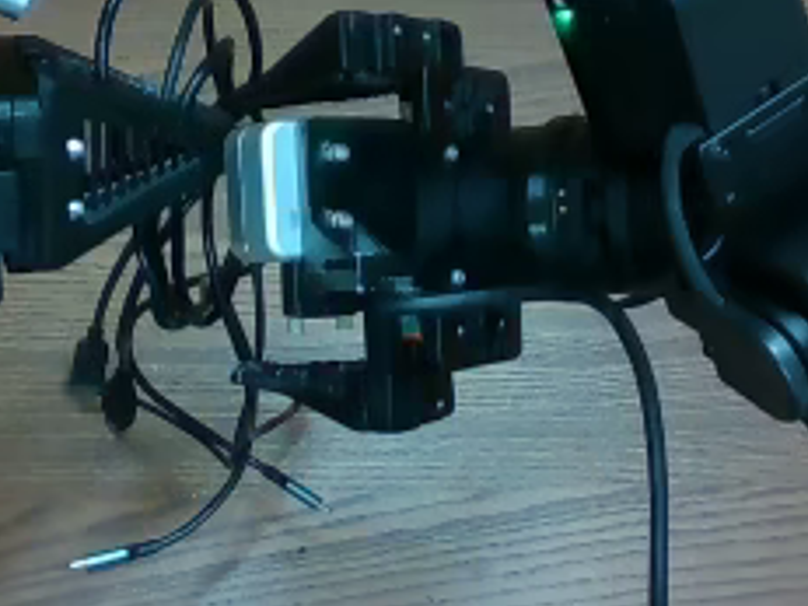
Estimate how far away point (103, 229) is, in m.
0.526
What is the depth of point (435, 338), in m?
0.516
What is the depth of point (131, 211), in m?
0.531
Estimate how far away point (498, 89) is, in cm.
56.1
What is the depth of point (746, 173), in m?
0.441
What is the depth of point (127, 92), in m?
0.515
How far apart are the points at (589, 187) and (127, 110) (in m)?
0.149
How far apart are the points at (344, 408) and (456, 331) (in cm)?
4.7
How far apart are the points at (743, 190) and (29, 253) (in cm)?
22.1
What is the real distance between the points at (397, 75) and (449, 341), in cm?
8.8
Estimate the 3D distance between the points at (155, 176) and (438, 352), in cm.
11.0
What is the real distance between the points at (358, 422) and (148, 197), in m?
0.102
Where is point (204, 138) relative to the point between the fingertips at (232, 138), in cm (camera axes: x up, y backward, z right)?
-0.1, 0.9, -0.9
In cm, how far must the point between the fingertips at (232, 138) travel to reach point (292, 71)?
3.1
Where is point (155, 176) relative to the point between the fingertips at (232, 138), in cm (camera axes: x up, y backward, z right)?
-1.4, 1.2, -2.5
